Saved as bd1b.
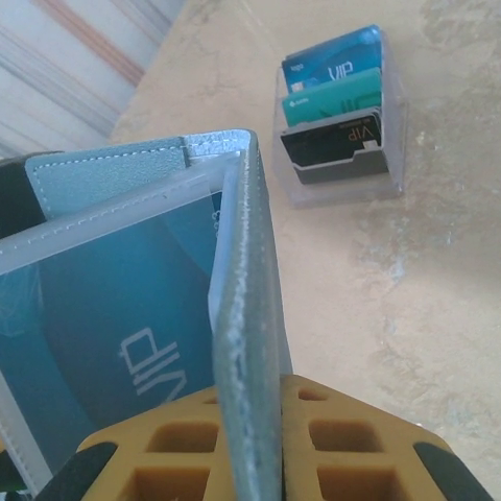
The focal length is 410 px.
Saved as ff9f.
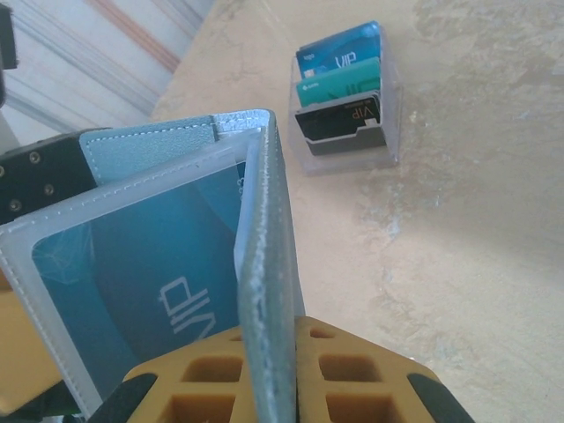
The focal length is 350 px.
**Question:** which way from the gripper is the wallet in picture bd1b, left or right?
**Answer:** Left.

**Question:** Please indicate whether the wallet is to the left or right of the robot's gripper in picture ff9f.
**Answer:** Left.

